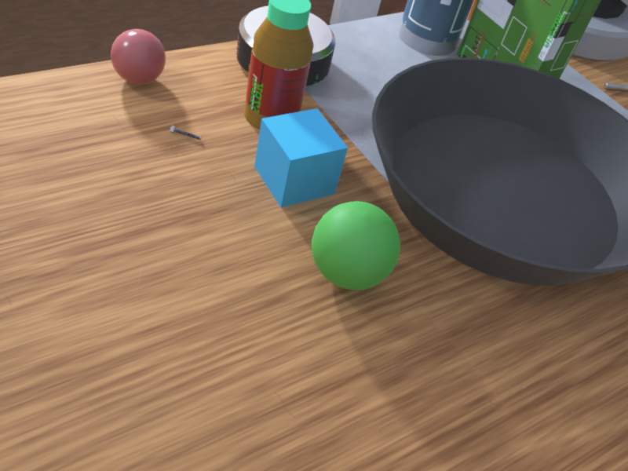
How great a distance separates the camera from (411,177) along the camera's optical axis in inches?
20.58

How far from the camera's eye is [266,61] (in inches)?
19.28

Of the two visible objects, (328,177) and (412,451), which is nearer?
(412,451)

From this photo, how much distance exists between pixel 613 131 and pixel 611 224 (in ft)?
0.288

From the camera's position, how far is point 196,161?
0.497 m

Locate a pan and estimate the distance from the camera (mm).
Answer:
[507, 169], 552 mm

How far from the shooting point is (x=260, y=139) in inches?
18.99

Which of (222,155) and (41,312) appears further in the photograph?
(222,155)

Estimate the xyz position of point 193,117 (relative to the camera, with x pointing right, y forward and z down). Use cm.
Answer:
(-9.6, 53.0, -9.4)

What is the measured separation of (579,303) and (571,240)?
0.058 m

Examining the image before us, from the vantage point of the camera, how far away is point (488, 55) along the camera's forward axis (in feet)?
2.076

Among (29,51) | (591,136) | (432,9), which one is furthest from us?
(29,51)

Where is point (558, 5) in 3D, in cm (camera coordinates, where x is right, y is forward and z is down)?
(20.3, 55.3, -19.1)

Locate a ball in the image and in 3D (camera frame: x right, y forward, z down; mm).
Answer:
(138, 56), at (-135, 515, -138)

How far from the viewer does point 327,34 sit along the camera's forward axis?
58.4 cm

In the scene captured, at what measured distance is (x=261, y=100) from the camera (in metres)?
0.514

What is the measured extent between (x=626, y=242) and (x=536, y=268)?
0.119 m

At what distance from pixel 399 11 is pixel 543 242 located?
2.194m

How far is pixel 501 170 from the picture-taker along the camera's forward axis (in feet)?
1.800
